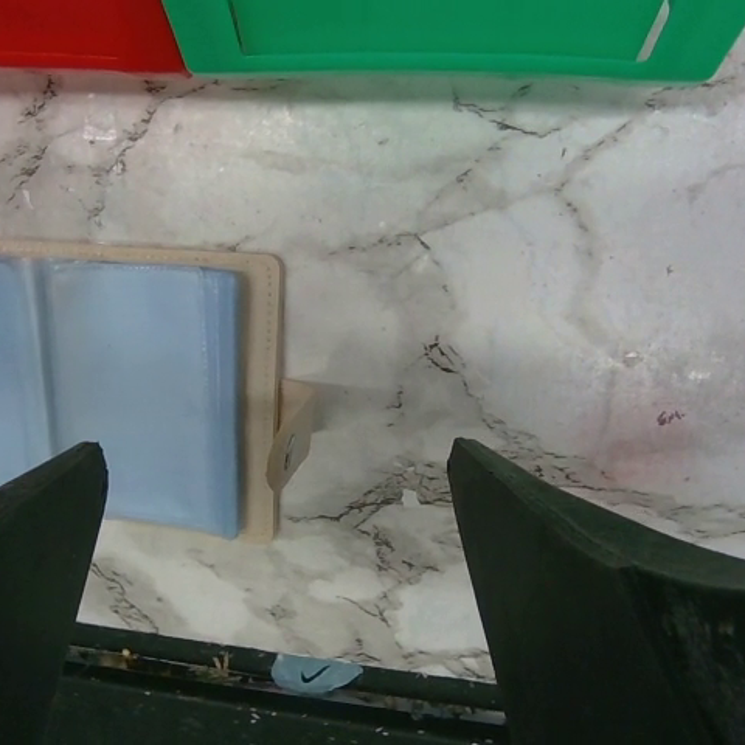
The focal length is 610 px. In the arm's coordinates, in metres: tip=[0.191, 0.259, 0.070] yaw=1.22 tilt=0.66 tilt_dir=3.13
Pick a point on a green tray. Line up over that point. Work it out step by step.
Green tray: at (632, 39)
Spot straight below the gripper: (293, 432)
Error right in the picture ≈ 0.074 m
Error up in the picture ≈ 0.092 m
Picture right, in the arm's axes = (cos(yaw), sin(yaw)) = (cos(1.22), sin(1.22)) = (0.344, 0.939)
Picture up, in the arm's axes = (-sin(yaw), cos(yaw)) = (-0.939, 0.344)
Move = error right · picture right + error up · picture up = 0.074 · (0.344, 0.939) + 0.092 · (-0.939, 0.344) = (-0.061, 0.101) m
New position = tip + move = (0.191, 0.259) + (-0.061, 0.101) = (0.130, 0.360) m
Distance to move = √((-0.061)² + 0.101²) = 0.118 m
Already lined up (within 0.02 m)? 0.118 ≥ 0.02, so no
